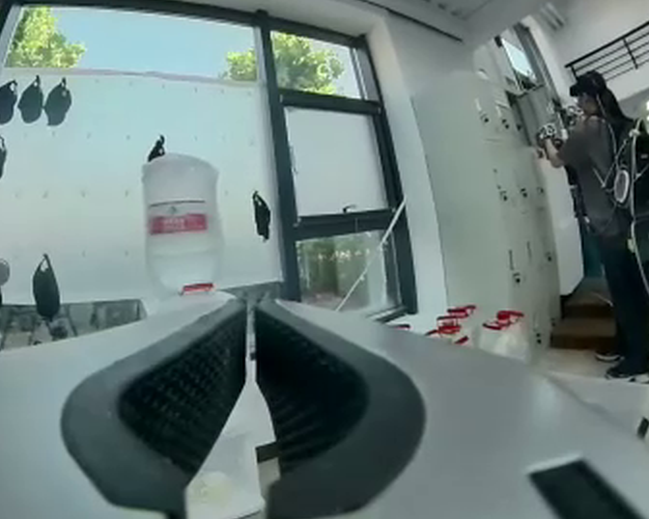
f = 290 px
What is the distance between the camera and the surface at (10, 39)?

2.3 ft

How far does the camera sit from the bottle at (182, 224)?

2.7 ft

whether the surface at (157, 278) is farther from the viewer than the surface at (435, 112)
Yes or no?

no

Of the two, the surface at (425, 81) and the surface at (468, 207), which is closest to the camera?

the surface at (468, 207)

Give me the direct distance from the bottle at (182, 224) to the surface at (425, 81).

7.0 ft

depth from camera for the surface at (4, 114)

2.6 ft

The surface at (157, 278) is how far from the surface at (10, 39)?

5.8 ft

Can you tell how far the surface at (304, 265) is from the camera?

5.9 ft

